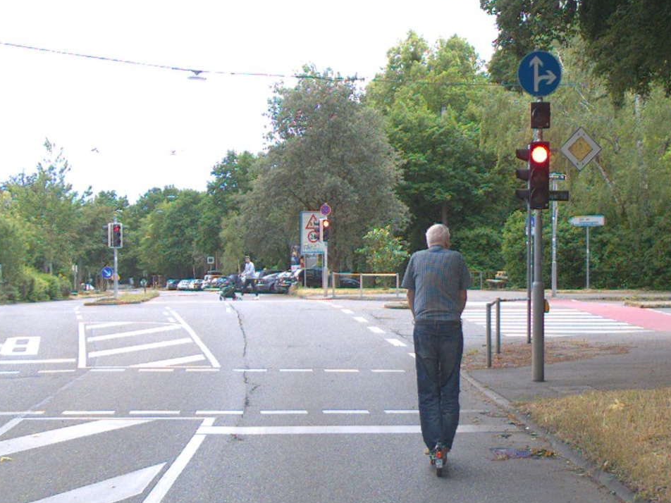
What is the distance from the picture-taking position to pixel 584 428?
9.62 meters

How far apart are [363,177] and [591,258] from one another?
42.3ft

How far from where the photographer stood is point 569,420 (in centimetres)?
1017

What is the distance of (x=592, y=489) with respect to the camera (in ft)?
27.1

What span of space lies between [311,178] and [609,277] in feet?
51.7

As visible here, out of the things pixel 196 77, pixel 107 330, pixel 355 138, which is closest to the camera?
pixel 107 330

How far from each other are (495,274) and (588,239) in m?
16.2

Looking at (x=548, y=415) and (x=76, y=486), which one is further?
(x=548, y=415)

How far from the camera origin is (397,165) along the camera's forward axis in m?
58.9

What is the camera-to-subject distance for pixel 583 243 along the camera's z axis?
46683 mm

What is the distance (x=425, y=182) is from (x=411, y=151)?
1890 mm

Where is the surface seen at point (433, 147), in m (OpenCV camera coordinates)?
(5.61, -5.68, 65.21)

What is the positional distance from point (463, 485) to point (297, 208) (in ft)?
169

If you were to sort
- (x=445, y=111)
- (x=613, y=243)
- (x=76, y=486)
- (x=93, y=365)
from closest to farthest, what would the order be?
(x=76, y=486)
(x=93, y=365)
(x=613, y=243)
(x=445, y=111)

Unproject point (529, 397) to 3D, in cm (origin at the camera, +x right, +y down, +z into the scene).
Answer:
(218, 156, 1268)

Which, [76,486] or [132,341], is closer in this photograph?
[76,486]

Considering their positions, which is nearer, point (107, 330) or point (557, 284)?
point (107, 330)

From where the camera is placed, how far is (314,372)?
17.2 m

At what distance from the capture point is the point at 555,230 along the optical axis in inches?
1661

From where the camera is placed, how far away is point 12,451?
9.87 m

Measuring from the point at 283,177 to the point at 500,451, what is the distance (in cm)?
4576

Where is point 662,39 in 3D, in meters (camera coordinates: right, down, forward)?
(4.95, -3.07, 17.05)

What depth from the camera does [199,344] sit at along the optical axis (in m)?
22.3
